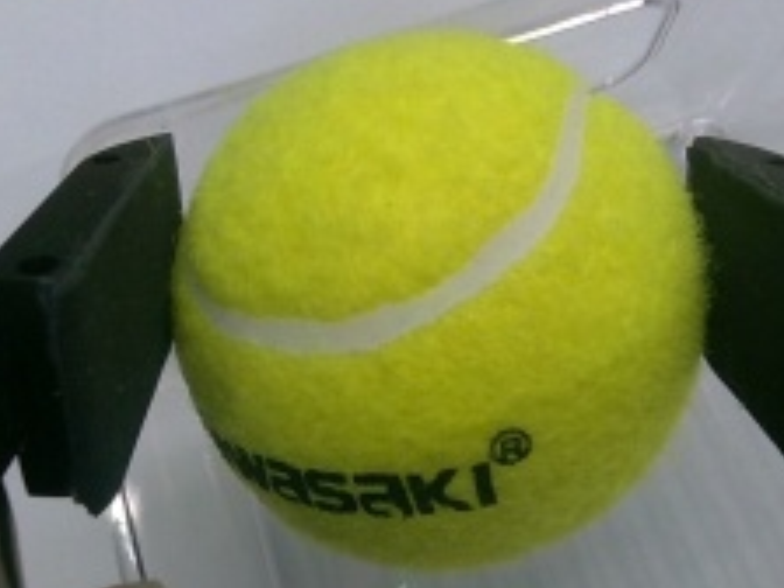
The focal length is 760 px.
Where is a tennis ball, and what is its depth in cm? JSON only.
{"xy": [439, 295], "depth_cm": 6.4}
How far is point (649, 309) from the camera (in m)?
0.07
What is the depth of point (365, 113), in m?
0.07
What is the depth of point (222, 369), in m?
0.07
